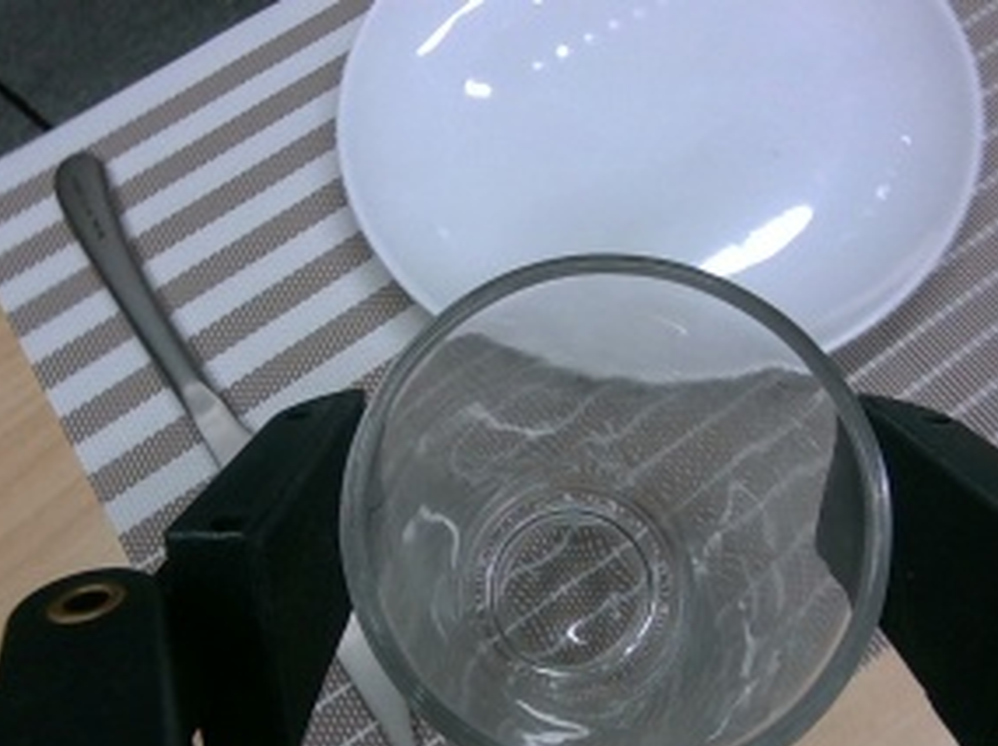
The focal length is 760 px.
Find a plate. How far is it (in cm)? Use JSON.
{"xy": [740, 138], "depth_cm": 25.0}
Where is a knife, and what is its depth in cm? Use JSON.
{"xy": [85, 194], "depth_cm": 25.9}
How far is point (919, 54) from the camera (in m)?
0.246
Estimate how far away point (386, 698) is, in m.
0.207
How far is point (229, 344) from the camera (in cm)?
24.5
